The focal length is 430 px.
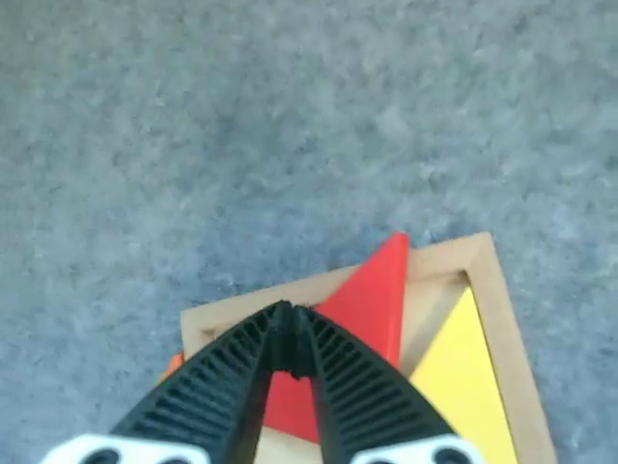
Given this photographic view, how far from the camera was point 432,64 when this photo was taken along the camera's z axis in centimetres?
16.1

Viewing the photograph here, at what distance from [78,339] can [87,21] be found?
170 mm

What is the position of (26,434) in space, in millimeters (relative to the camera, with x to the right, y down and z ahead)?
(-146, 100, 215)

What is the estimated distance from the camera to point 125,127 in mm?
217

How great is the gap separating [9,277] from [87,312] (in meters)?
0.063

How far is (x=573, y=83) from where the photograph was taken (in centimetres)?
14.2

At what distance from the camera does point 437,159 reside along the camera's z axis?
0.508 feet

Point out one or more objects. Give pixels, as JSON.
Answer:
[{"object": "red triangle", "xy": [367, 304]}]

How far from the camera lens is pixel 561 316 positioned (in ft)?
0.438

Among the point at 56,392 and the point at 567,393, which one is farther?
the point at 56,392

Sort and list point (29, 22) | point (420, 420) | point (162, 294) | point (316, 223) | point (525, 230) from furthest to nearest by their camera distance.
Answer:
1. point (29, 22)
2. point (162, 294)
3. point (316, 223)
4. point (525, 230)
5. point (420, 420)

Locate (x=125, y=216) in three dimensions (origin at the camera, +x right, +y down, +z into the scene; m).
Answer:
(-0.093, -0.008, 0.208)

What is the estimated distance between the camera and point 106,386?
0.198 m

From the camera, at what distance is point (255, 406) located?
97 millimetres

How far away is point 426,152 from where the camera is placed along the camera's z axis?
0.157m

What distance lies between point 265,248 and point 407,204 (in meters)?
0.060

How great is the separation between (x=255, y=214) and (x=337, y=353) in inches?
3.61

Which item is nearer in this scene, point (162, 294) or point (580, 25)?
point (580, 25)
